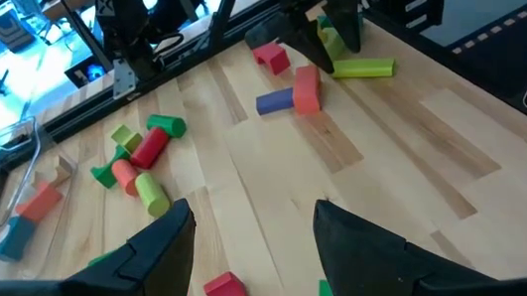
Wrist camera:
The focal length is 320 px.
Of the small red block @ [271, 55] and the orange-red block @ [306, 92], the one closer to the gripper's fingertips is the orange-red block.
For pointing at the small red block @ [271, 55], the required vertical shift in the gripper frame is up.
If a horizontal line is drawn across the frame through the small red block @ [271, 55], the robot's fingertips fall below it.
